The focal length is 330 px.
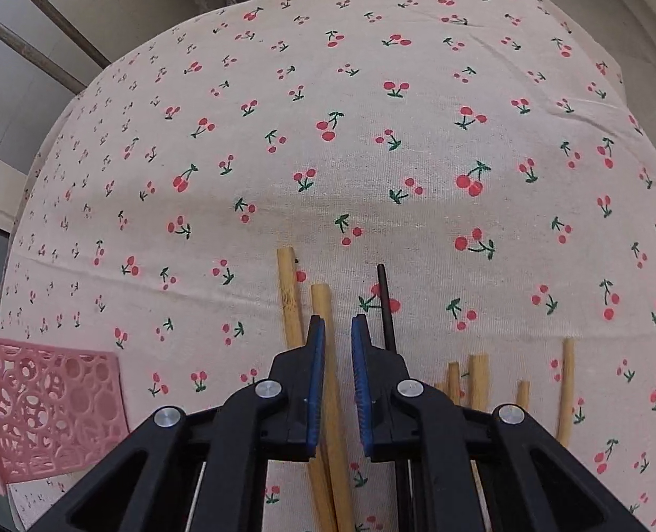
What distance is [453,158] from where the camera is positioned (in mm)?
135

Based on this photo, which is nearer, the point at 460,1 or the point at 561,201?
the point at 561,201

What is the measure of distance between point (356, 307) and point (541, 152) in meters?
0.116

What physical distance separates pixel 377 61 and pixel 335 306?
0.458ft

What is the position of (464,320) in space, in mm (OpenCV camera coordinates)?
(56, 23, 125)

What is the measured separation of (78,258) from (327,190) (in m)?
0.202

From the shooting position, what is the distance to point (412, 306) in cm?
13.2

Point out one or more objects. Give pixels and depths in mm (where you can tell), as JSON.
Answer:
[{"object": "wooden chopstick", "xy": [329, 372]}, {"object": "black chopstick", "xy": [385, 303], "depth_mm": 134}]

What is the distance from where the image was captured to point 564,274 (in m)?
0.117

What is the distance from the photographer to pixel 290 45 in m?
0.182

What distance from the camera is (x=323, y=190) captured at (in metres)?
0.149

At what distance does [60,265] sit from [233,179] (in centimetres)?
18.6

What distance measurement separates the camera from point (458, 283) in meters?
0.128

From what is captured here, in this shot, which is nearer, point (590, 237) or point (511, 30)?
point (590, 237)

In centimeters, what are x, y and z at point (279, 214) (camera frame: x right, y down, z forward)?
(-2.3, -2.4, 15.4)

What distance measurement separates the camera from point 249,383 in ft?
0.471

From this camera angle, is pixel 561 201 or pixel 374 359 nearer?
pixel 374 359

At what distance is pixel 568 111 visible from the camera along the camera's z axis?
0.124 m
